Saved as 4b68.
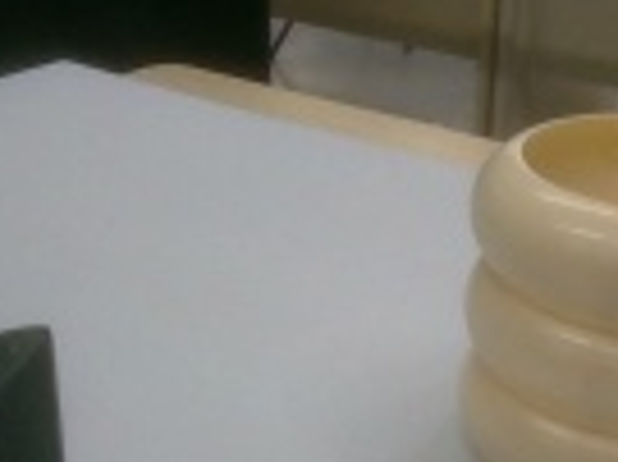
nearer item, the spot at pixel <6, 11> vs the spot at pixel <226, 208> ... spot at pixel <226, 208>
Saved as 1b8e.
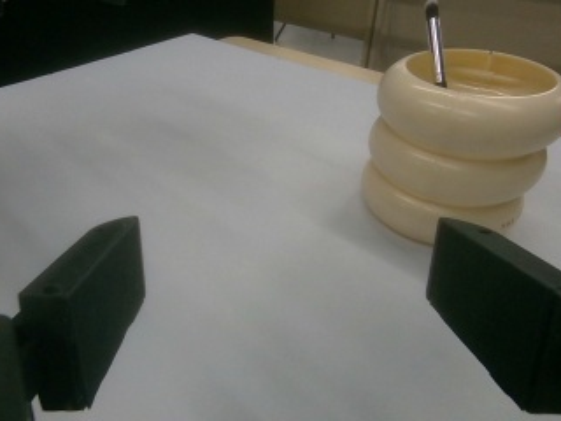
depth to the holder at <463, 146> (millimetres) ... 205
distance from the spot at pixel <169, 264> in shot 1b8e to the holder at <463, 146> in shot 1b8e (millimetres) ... 181
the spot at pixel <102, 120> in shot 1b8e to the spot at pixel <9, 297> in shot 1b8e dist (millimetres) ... 227
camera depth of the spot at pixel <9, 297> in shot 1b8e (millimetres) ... 212
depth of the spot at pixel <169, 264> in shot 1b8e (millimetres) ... 237
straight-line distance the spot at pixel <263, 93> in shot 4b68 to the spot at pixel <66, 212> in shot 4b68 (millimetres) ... 230
